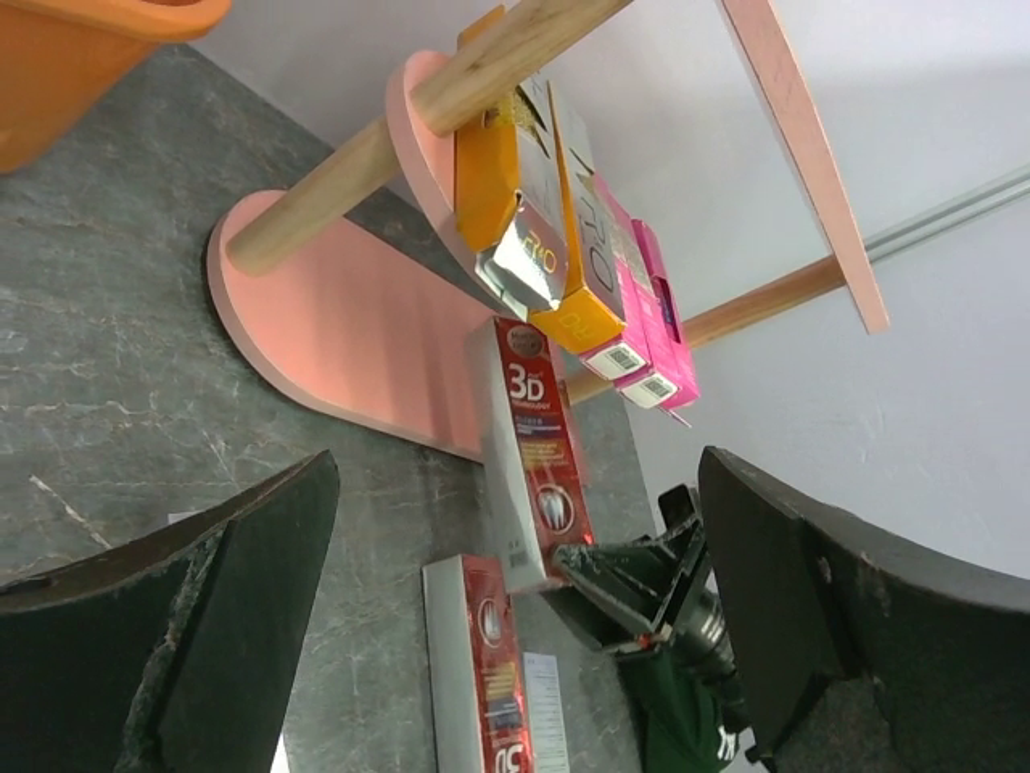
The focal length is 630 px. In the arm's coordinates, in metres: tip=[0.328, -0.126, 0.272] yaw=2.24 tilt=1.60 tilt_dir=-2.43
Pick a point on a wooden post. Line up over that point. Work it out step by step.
Wooden post: at (535, 31)
Going straight down, the gripper lands at: (29, 686)
Offset right in the image ≈ -0.011 m, after correcting for the viewing angle (in raw pixels, the point is right of the landing spot)
Offset up in the image ≈ 0.239 m
Image right, in the arm's axes = (cos(yaw), sin(yaw)) = (cos(2.24), sin(2.24)) = (-0.620, 0.784)
Image up, in the arm's axes = (-sin(yaw), cos(yaw)) = (-0.784, -0.620)
Move = offset right × image right + offset up × image up = -0.011 × (-0.620, 0.784) + 0.239 × (-0.784, -0.620) = (-0.181, -0.157) m
Goal = tip + move = (0.328, -0.126) + (-0.181, -0.157) = (0.147, -0.283) m
Length of the move = √((-0.181)² + (-0.157)²) = 0.240 m
Lined up already (within 0.02 m)? 0.240 ≥ 0.02, so no
